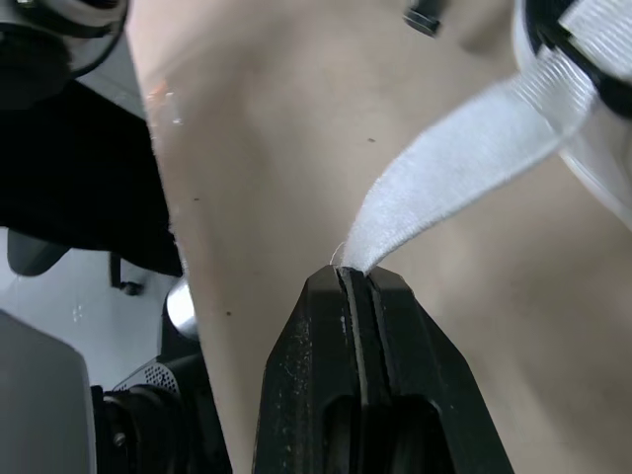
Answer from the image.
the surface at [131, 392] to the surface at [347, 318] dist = 13.6 inches
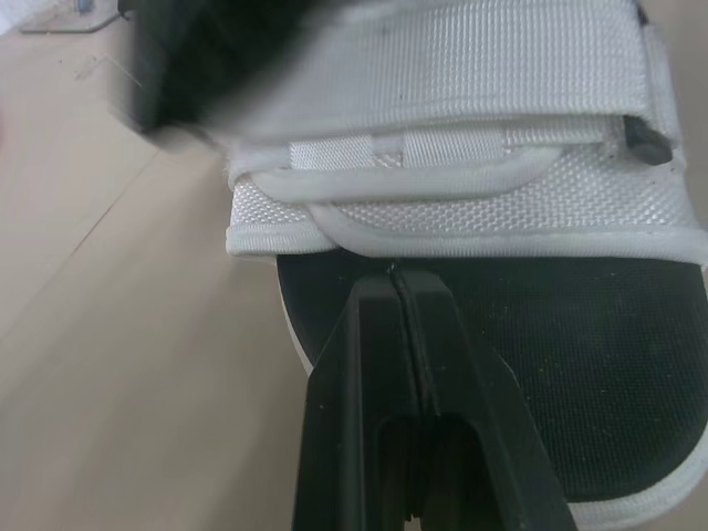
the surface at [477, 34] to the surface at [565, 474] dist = 3.6 inches
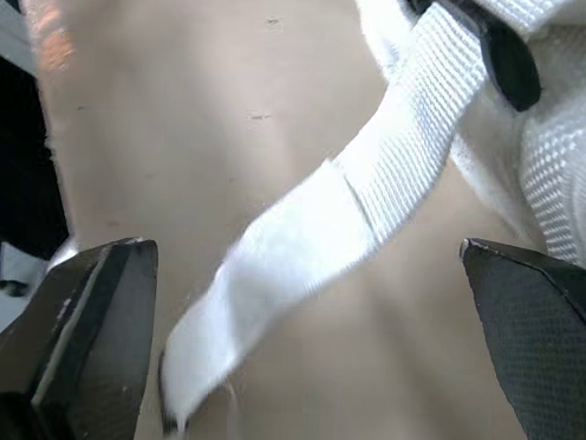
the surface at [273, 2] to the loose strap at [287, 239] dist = 4.3 inches
